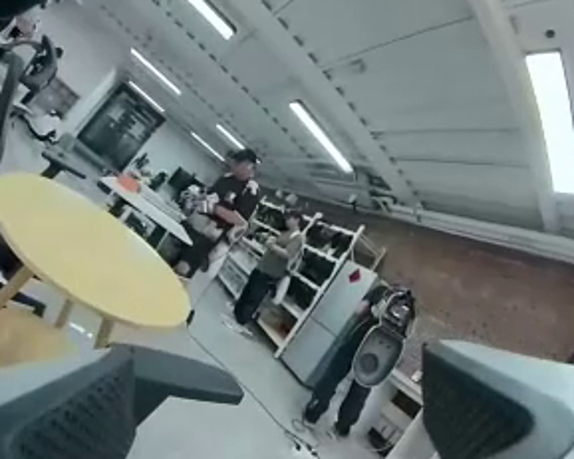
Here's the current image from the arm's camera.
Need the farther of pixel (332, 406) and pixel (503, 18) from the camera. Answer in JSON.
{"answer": "pixel (332, 406)"}
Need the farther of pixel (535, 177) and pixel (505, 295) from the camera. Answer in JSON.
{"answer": "pixel (505, 295)"}
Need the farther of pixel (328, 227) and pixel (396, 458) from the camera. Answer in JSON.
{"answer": "pixel (328, 227)"}
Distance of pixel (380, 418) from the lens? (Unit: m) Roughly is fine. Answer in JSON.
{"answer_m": 2.8}
